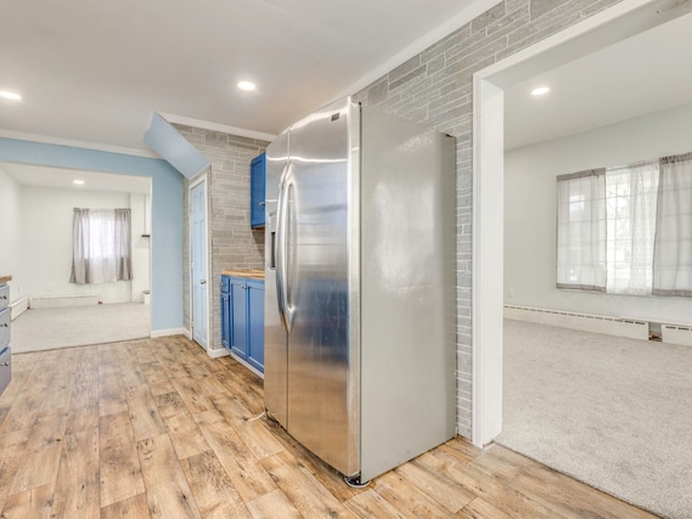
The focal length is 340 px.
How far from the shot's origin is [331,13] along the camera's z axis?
205cm

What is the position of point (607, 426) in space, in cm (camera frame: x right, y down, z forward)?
(163, 104, 218)

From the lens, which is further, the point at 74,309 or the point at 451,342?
the point at 74,309

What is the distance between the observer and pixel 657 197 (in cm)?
403

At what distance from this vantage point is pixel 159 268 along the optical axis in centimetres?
470

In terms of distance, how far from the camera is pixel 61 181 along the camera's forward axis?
22.0 ft

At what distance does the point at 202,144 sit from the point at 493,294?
3.34 m

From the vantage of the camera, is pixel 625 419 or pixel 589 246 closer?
pixel 625 419

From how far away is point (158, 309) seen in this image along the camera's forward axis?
15.3 ft

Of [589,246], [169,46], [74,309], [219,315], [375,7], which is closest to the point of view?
[375,7]

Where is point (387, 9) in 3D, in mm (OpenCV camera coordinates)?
(238, -1459, 2007)

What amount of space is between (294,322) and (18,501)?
56.9 inches

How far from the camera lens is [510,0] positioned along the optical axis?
1.81 m

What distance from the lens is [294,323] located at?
194 cm

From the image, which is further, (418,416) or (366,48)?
(366,48)

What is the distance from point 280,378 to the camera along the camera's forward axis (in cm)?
211

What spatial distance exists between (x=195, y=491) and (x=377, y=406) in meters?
0.94

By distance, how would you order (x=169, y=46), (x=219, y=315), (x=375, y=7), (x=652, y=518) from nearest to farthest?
1. (x=652, y=518)
2. (x=375, y=7)
3. (x=169, y=46)
4. (x=219, y=315)

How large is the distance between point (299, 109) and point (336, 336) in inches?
105

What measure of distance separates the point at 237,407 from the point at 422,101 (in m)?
2.50

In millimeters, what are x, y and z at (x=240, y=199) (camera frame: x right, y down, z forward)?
(-1235, -692, 3979)

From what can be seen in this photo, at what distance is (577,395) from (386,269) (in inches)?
81.2

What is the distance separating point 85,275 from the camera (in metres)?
7.54
